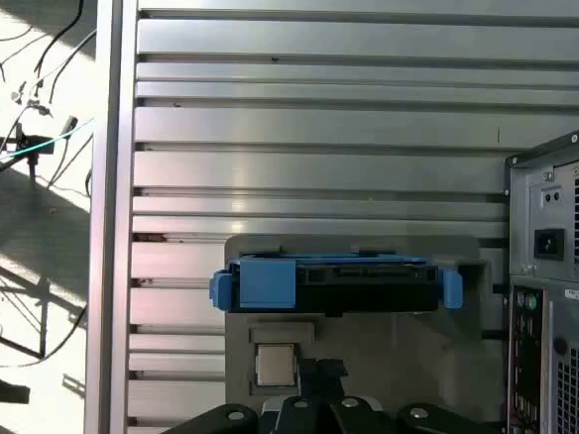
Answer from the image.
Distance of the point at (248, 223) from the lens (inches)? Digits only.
13.6
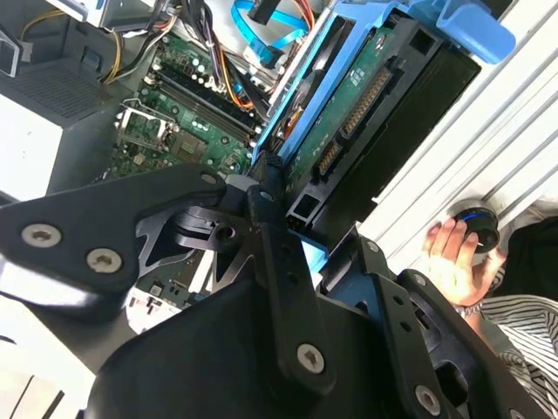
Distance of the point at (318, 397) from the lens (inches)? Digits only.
2.3
